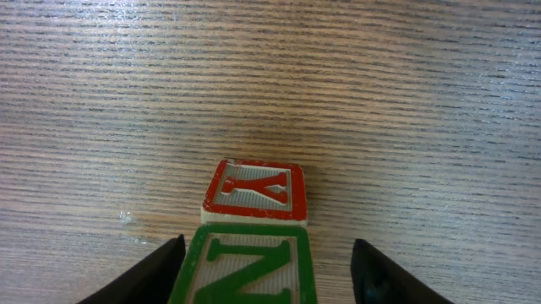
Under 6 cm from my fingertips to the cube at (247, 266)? Yep
